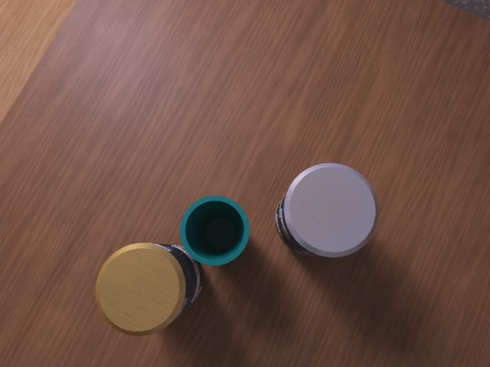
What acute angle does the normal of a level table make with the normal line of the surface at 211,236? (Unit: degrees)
0°
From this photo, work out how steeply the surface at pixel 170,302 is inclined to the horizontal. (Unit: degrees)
0°
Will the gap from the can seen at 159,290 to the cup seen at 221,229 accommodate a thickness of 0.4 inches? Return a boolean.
false
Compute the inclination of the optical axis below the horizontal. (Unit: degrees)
80°
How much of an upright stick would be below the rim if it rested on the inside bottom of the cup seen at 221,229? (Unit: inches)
3.1 inches
